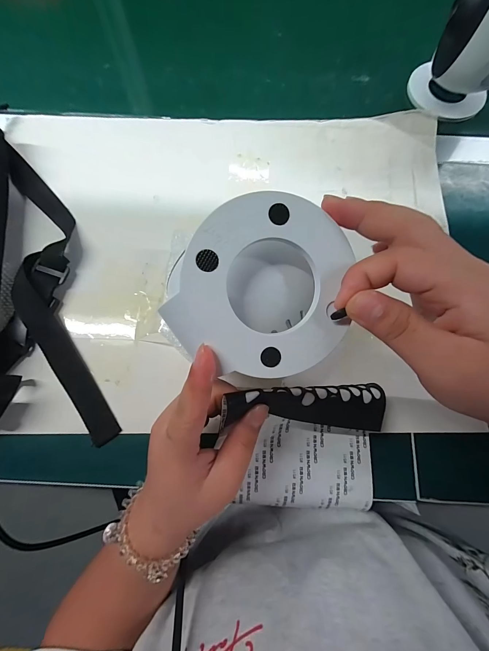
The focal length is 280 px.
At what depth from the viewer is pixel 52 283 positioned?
0.263 meters

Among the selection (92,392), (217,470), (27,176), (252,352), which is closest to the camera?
(252,352)

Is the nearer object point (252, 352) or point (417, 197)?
point (252, 352)

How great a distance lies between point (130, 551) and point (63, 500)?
0.700ft

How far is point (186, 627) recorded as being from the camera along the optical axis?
0.191 m

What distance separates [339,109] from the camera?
346 mm

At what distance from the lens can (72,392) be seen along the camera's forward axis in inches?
9.75

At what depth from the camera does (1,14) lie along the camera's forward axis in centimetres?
53.7

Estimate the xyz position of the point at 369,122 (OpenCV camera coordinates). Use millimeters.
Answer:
(148, -239, 327)

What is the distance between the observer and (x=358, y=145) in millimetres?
321

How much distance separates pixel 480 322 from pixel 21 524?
445 millimetres

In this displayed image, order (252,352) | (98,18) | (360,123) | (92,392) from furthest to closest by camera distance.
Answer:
1. (98,18)
2. (360,123)
3. (92,392)
4. (252,352)

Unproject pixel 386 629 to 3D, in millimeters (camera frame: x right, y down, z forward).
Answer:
(87, 185, 169)

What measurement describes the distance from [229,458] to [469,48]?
1.396 feet

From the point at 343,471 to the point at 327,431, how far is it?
0.034m

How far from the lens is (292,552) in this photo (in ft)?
0.750

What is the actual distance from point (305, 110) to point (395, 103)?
0.365 feet

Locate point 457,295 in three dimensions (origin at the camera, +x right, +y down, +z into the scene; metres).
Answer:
(0.090, -0.013, 0.117)

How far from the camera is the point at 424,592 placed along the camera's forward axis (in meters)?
0.176

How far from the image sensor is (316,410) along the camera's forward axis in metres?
0.195

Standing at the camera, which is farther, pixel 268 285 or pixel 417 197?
pixel 417 197

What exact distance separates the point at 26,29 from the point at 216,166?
634 millimetres

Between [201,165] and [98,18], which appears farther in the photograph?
[98,18]
